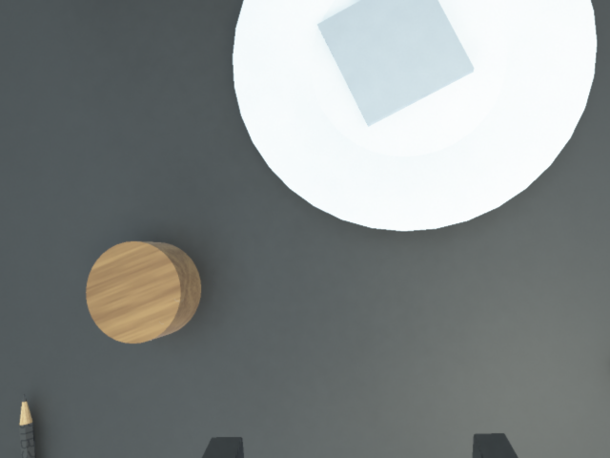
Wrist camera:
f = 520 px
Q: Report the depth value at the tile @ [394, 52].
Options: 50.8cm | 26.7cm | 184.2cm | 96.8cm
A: 26.7cm
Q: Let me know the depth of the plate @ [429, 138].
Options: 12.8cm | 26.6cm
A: 26.6cm
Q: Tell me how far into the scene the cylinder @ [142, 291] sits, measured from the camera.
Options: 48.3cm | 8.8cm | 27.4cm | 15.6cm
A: 27.4cm
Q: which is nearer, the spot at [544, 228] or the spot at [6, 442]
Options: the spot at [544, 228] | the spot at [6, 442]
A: the spot at [544, 228]
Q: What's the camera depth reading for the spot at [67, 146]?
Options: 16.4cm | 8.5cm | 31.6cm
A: 31.6cm
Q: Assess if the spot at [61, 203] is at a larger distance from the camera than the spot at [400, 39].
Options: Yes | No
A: Yes
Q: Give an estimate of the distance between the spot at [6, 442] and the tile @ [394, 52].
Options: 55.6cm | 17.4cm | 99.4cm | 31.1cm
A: 31.1cm
